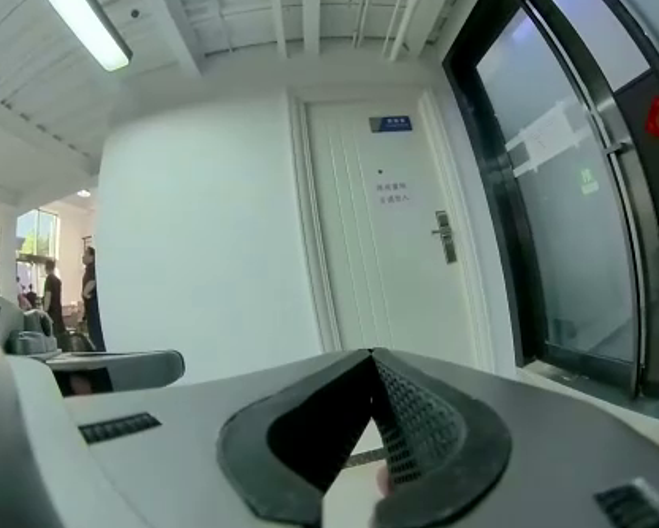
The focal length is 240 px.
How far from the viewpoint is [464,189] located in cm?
129.1

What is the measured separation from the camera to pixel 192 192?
1.27 meters

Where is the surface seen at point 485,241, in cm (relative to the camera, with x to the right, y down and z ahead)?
(96.9, -12.1, 128.4)

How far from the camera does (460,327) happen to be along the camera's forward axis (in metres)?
1.31

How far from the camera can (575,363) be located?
2.853 ft

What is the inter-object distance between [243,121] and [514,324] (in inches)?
84.19

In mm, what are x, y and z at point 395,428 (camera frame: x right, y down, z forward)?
(24, 69, 87)

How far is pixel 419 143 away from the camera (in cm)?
133.3

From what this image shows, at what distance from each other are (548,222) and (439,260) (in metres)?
0.68

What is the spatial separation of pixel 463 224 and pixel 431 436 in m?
1.47

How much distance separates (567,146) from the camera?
0.70 m

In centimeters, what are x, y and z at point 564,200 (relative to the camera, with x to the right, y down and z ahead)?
(116.3, -28.8, 81.2)

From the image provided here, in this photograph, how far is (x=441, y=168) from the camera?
51.45 inches

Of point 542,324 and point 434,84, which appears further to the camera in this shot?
point 434,84

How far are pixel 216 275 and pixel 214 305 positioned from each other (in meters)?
0.16

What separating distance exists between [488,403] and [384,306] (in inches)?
51.29

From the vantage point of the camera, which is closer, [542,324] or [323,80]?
[542,324]

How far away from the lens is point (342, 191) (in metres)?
1.33

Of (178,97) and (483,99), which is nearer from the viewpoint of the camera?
(483,99)

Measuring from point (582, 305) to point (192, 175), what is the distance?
2269mm

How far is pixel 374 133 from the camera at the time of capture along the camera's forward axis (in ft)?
4.38
